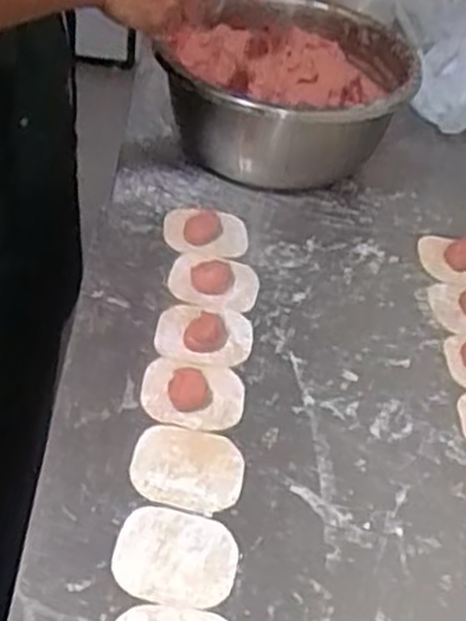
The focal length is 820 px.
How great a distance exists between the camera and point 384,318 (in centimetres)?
77.9

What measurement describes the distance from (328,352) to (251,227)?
187 millimetres

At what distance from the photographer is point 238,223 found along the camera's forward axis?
858mm

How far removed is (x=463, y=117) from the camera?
3.332 feet

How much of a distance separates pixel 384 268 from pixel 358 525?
1.023ft

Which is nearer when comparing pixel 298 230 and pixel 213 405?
pixel 213 405

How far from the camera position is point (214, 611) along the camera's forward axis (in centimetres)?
53.3

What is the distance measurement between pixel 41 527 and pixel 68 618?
0.076 m

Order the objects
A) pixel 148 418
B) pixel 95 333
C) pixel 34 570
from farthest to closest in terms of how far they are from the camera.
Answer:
pixel 95 333 > pixel 148 418 > pixel 34 570

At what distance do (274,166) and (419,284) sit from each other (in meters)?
0.203

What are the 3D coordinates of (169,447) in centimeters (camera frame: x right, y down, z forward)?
(-5.0, 10.6, 63.4)

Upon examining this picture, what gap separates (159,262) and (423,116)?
0.420 metres

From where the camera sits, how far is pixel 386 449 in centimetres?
65.8

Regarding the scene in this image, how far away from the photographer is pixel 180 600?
53.6 cm

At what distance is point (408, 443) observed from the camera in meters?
0.665

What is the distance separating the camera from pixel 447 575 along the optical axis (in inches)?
22.74

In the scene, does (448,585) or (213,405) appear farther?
(213,405)

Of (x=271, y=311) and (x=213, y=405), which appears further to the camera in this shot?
(x=271, y=311)

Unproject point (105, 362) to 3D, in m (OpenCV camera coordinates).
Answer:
(-0.109, 0.044, 0.697)

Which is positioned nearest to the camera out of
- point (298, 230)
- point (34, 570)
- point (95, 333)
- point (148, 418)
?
point (34, 570)

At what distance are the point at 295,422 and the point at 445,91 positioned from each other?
0.523 m

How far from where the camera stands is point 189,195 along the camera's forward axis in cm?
90.8

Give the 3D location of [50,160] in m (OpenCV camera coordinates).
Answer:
(-0.217, -0.178, 0.991)
